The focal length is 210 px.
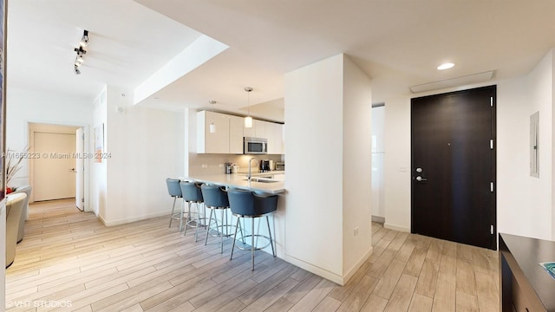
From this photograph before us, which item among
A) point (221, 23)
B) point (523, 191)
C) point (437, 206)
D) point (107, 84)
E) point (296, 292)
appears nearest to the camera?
point (221, 23)

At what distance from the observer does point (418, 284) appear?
2232 mm

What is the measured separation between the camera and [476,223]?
313cm

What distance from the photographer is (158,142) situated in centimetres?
487

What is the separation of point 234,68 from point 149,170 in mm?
3476

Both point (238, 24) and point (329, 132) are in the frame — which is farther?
point (329, 132)

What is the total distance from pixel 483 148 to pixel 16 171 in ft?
27.3

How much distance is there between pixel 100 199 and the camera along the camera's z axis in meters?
4.54

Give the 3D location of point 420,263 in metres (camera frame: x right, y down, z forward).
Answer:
(1.78, 1.34, 2.68)

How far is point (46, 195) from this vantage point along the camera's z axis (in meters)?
6.47

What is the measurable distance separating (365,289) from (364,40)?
7.93 feet

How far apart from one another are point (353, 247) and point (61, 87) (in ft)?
19.5

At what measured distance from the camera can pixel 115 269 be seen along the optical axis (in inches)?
100

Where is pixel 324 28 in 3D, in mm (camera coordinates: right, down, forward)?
(391, -1059, 1771)

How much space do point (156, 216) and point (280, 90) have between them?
390 centimetres

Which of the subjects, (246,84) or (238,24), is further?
(246,84)

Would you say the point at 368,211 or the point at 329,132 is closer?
the point at 329,132

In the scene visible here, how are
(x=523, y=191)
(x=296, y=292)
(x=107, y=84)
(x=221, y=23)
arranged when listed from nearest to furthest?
(x=221, y=23) → (x=296, y=292) → (x=523, y=191) → (x=107, y=84)

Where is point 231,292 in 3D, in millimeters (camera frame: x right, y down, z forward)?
(-451, 1352, 2117)

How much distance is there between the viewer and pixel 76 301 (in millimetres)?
1990

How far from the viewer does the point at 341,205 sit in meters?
2.22

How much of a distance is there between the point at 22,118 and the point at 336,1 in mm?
6275

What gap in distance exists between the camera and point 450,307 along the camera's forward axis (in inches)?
75.0
